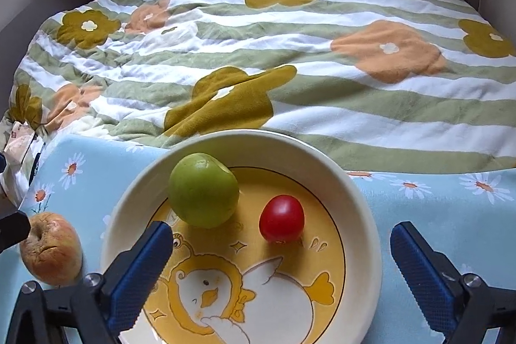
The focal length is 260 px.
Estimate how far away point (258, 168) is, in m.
0.211
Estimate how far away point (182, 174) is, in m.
0.164
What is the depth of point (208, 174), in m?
0.163
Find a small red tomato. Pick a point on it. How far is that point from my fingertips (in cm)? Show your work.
Where the fingertips would meet: pixel (281, 222), depth ~ 12.9 cm
Small red tomato: pixel (282, 220), depth ~ 16.2 cm
Forward = object depth - fingertip depth = 16.2 - 12.9 = 3.3 cm
Right of the fingertips ~ 0.1 cm
Down from the fingertips ~ 0.7 cm
Total distance = sqrt(forward**2 + right**2 + down**2) = sqrt(3.3**2 + 0.1**2 + 0.7**2) = 3.4 cm
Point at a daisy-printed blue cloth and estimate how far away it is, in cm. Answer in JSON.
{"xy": [473, 225], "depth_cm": 16.2}
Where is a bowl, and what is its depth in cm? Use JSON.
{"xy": [244, 321], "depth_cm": 14.8}
